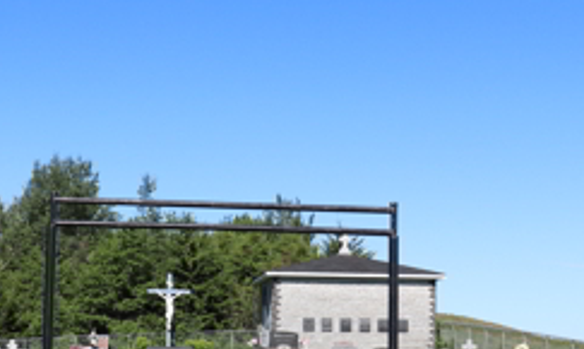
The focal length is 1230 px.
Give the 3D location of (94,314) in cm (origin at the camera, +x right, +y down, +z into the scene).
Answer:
(-1135, 803, 6979)

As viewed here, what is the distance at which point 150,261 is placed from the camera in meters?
70.9

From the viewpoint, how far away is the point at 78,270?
252 feet

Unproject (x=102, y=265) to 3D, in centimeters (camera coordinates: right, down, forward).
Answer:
(-1107, 532, 7074)

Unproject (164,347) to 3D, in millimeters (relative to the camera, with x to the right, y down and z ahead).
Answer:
(-5465, 7434, 52146)

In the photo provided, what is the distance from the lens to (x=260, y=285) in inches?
2385

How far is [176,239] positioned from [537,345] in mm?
31917

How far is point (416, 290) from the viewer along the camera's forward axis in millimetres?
54344

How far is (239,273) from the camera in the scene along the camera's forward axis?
7410 centimetres

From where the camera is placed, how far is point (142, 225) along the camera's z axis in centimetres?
1271

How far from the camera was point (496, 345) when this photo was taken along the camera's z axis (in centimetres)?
5129

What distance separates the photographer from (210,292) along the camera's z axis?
70.6 m

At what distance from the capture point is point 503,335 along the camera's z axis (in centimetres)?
5111
